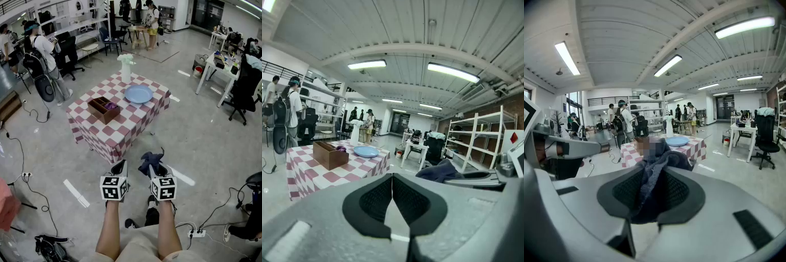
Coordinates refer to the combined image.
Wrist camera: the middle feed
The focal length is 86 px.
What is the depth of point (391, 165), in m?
2.36
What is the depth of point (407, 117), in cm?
531.7
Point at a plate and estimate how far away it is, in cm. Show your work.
Location: (366, 152)
Endpoints: (354, 152), (379, 152)
Apparent size = 379 - 354 = 25 px
Physical size ≈ 24.1 cm
Depth = focal length × physical size / apparent size = 86 × 24.1 / 25 = 82.9 cm
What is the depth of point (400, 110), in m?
5.30
